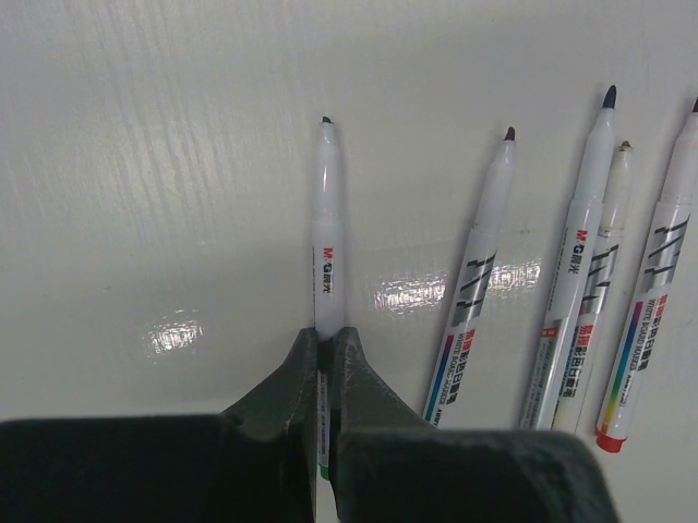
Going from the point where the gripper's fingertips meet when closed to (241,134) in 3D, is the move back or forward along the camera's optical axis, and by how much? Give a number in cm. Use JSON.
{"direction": "back", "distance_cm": 2.0}

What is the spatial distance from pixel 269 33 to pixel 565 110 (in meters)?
0.094

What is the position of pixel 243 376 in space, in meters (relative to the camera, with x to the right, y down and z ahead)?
(-0.040, 0.040, 0.152)

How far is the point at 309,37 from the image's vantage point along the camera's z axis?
12.2 cm

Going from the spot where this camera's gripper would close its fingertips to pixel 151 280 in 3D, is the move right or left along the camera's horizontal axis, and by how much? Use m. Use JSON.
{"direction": "left", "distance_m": 0.059}

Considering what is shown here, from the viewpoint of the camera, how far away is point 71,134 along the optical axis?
4.91 inches

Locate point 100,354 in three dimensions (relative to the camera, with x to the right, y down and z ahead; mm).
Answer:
(-88, 31, 145)

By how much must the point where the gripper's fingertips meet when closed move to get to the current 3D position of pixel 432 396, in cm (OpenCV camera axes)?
(3.7, 2.3, 0.7)

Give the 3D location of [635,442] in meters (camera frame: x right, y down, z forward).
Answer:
(0.119, 0.075, 0.177)

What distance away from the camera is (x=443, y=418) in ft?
0.511

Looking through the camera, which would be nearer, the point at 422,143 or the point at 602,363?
the point at 422,143

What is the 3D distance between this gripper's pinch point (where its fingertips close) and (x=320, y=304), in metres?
0.013

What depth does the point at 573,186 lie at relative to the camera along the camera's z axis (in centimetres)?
14.2

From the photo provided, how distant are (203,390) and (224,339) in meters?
0.022

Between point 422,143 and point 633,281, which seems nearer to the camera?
point 422,143

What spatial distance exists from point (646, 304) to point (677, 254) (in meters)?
0.020

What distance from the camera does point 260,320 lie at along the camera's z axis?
0.146 metres

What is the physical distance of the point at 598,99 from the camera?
0.439 ft

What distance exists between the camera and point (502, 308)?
153 mm

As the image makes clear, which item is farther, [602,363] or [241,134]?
[602,363]

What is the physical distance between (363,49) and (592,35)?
7.1 centimetres

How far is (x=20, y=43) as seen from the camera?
11.7 centimetres

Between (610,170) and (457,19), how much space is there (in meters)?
0.070

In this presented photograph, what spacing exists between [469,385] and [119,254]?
132mm

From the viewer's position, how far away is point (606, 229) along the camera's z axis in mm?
142
